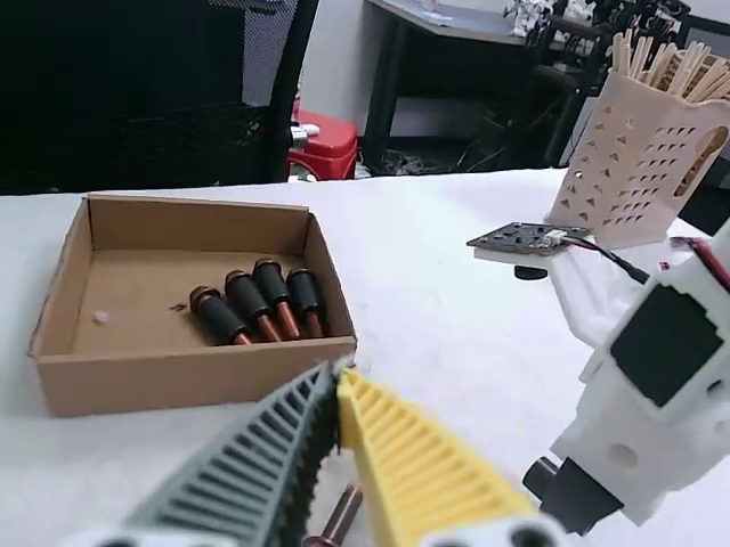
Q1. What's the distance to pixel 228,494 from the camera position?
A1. 3.5 in

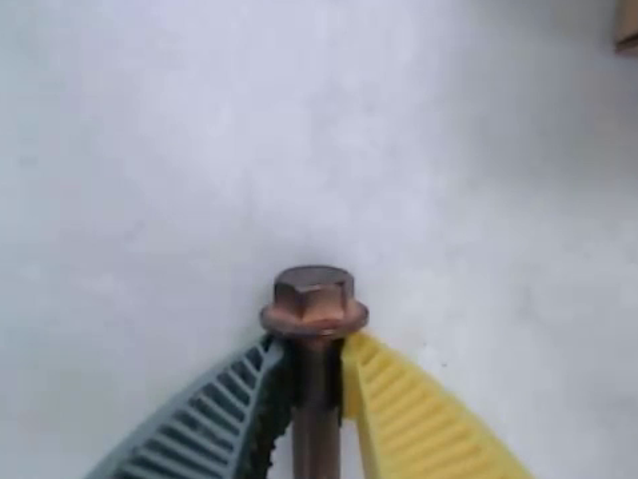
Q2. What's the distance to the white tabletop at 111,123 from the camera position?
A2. 5.5 in

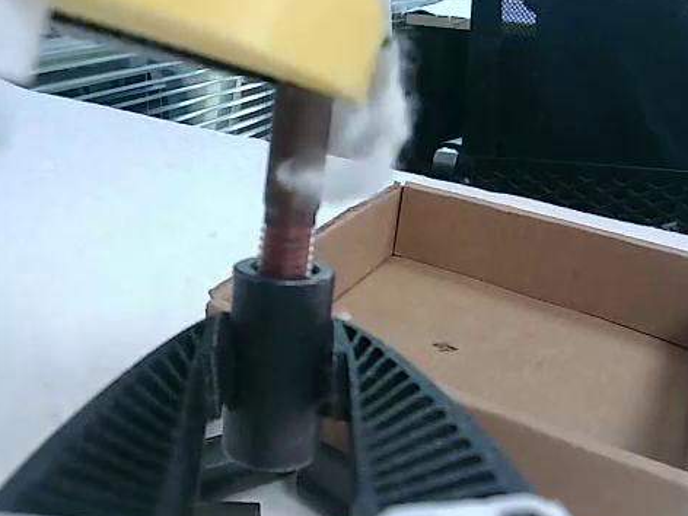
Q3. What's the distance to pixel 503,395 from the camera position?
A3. 10.4 in

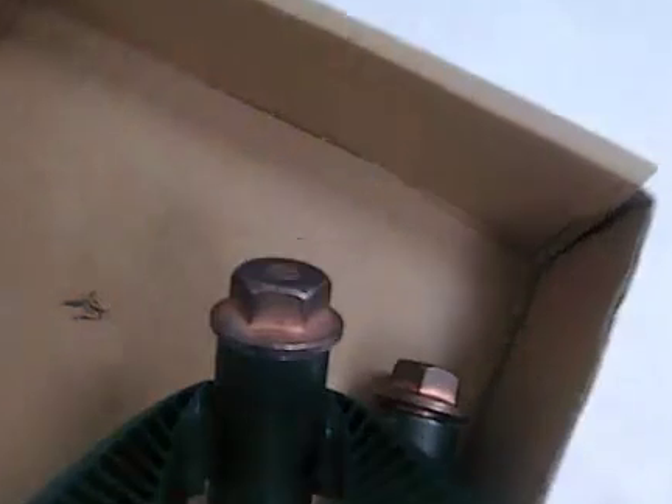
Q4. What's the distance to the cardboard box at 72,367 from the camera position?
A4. 6.3 in

